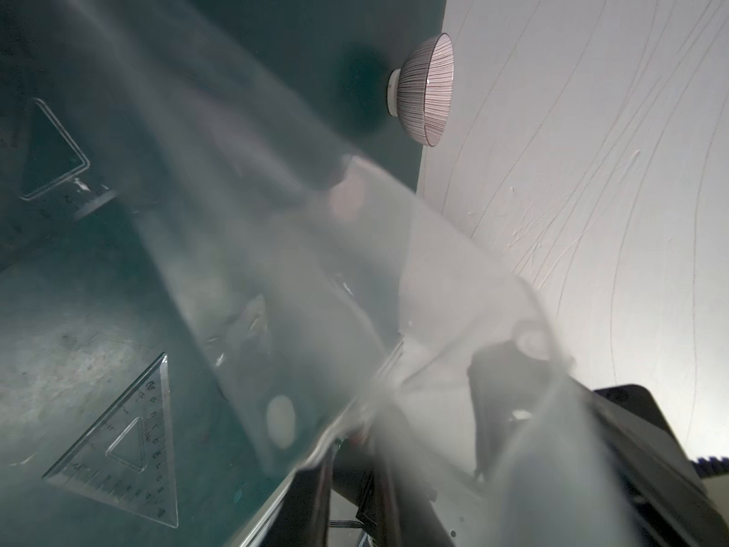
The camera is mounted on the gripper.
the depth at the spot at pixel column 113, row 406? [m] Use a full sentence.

The spot at pixel column 113, row 406 has a depth from the camera of 0.166 metres.

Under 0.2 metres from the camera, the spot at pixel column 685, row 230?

no

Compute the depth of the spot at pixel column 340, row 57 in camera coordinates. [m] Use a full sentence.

The camera is separated from the spot at pixel column 340, row 57 by 0.271 metres.

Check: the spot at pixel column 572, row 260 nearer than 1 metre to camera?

yes

